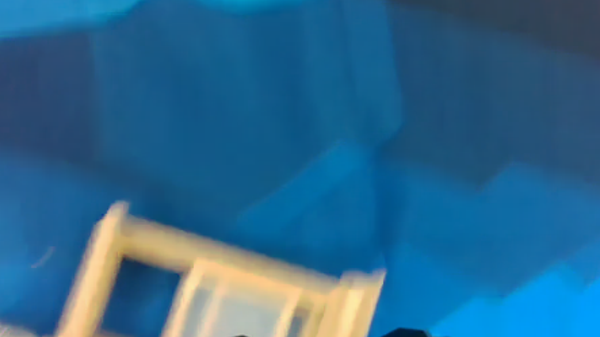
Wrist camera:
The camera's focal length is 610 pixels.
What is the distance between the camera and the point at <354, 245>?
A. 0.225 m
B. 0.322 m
B.
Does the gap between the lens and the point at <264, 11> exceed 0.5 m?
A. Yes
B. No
B.
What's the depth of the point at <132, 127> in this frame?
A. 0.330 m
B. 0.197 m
A.
